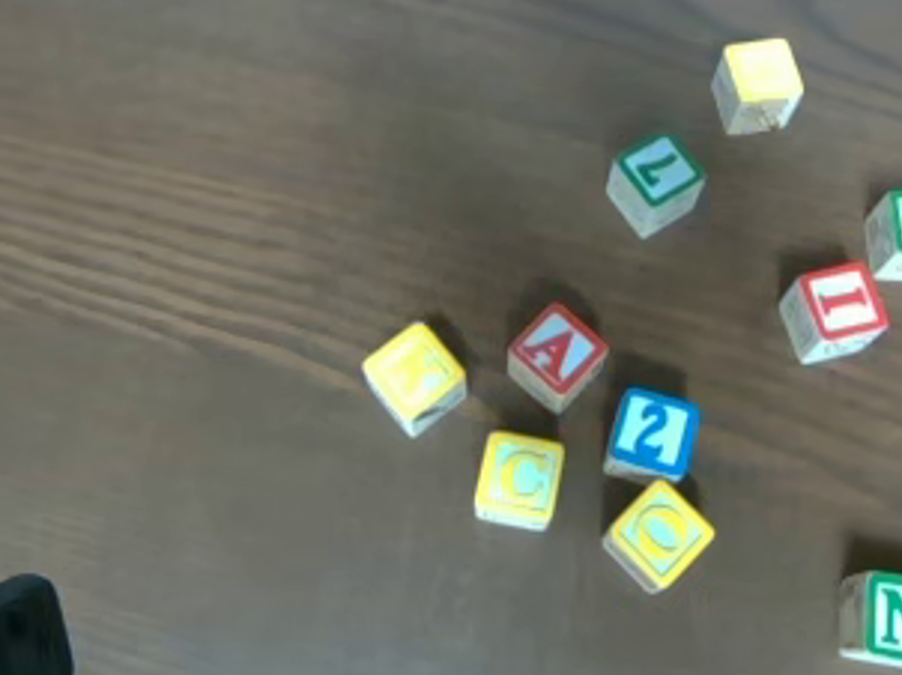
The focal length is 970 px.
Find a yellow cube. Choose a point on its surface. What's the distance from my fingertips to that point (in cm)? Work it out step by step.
Where the fingertips would meet: pixel (516, 634), depth ~ 9.5 cm
Yellow cube: pixel (524, 458), depth ~ 37.0 cm
Forward = object depth - fingertip depth = 37.0 - 9.5 = 27.5 cm
Right of the fingertips ~ 0.0 cm
Down from the fingertips ~ 3.0 cm
Total distance = sqrt(forward**2 + right**2 + down**2) = sqrt(27.5**2 + 0.0**2 + 3.0**2) = 27.7 cm
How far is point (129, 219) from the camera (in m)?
0.43
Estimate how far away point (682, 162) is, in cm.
42.0
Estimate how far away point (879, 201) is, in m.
0.43
